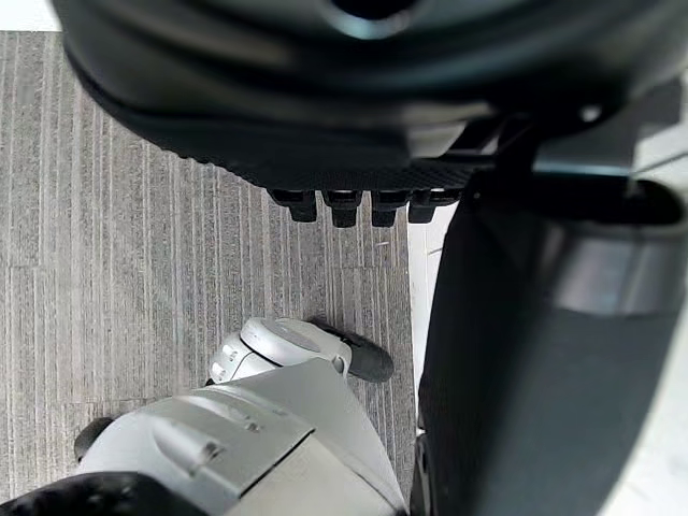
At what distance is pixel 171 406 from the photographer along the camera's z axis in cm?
9.4

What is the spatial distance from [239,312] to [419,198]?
511 mm

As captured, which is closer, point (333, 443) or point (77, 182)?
point (333, 443)

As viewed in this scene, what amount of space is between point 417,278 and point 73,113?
0.655 meters

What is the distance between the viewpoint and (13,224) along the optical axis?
20.01 inches

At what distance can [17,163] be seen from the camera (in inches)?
20.22

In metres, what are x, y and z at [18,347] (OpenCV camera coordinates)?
(-0.545, 0.119, 0.501)

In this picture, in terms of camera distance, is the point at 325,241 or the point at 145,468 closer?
the point at 145,468

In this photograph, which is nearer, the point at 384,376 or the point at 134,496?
the point at 134,496

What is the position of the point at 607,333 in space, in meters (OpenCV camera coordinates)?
(0.030, 0.007, 0.038)

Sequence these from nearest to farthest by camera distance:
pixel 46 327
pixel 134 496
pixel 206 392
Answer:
pixel 134 496, pixel 206 392, pixel 46 327

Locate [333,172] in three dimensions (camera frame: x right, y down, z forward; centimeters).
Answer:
(-0.6, -2.2, 7.0)

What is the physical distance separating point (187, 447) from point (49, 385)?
0.635 metres

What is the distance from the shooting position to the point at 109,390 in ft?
1.699

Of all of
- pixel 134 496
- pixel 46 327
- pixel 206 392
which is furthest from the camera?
pixel 46 327

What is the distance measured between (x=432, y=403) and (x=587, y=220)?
0.149 feet

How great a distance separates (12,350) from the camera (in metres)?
0.499

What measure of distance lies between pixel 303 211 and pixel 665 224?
0.368 ft

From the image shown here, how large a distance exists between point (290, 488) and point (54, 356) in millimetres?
638

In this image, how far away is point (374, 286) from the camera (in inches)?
23.45

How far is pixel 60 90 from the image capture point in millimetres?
533

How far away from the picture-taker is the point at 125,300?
52.8 centimetres

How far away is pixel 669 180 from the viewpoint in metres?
0.188
